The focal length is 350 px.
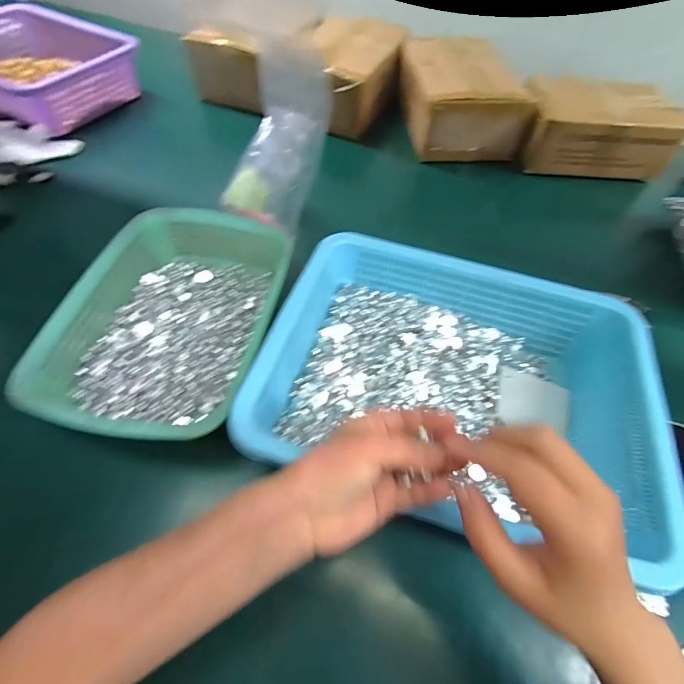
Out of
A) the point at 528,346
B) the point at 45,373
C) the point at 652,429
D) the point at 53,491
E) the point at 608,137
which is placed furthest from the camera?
the point at 53,491

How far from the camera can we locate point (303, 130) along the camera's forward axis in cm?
48.4

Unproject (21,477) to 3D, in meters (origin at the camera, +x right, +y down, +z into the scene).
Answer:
(-0.644, 0.272, 0.708)

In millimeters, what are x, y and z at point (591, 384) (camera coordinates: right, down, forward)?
(282, 48, 398)

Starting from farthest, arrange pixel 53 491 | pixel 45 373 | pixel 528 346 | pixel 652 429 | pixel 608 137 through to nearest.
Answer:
1. pixel 53 491
2. pixel 608 137
3. pixel 528 346
4. pixel 45 373
5. pixel 652 429

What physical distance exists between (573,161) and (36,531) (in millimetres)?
1347

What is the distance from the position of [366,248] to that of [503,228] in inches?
20.86

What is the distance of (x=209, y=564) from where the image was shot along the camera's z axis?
18.8 cm

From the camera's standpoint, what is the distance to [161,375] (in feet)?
1.307

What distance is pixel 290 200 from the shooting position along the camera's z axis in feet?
1.752

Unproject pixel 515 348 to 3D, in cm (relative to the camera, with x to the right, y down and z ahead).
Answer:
(22.4, 0.9, 45.4)

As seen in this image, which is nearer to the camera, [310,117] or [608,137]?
[310,117]

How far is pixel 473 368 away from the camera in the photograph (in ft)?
1.396

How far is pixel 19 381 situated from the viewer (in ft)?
1.119

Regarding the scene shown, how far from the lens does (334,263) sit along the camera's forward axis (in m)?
0.443

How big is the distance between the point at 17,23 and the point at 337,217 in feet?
3.124

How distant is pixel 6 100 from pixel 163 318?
72.0 centimetres

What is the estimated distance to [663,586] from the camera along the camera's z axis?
0.844ft

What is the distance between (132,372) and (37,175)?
0.530 metres

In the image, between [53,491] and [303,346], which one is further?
[53,491]

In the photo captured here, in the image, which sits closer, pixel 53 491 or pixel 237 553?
pixel 237 553

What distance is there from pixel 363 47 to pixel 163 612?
103.5cm

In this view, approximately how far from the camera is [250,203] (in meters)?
0.559
